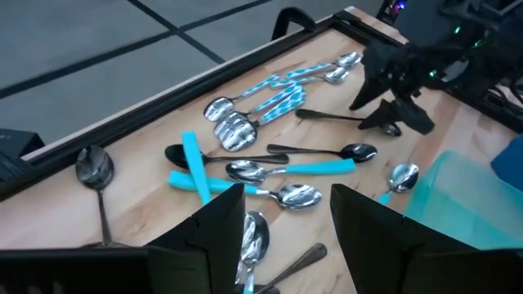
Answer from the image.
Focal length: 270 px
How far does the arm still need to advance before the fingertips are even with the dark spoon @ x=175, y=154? 8.5 in
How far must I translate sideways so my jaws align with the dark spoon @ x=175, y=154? 4.9 in to the left
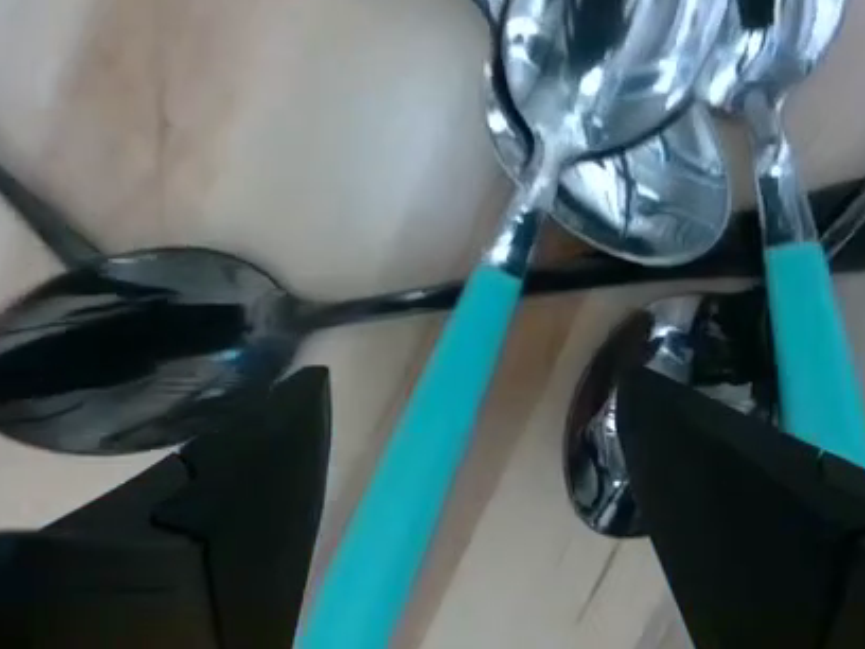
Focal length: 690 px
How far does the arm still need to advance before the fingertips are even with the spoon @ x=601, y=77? 1.7 in
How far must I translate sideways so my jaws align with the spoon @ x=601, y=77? 1.0 in to the right
